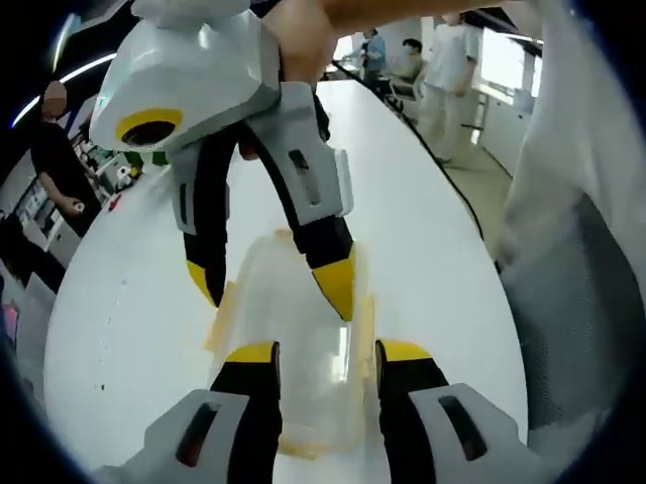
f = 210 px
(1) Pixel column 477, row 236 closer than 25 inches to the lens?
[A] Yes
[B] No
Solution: [A]
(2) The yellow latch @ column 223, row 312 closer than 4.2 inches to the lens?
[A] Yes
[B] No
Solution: [B]
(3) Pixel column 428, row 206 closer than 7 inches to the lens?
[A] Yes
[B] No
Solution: [B]
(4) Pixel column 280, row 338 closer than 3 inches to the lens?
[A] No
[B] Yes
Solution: [A]
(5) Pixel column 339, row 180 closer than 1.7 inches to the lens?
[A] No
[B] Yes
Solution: [A]
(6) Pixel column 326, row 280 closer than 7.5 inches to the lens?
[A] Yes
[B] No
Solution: [A]
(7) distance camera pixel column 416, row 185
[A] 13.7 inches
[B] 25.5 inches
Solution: [A]
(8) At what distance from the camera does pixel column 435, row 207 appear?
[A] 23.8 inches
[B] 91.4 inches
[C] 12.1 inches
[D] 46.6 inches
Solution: [C]
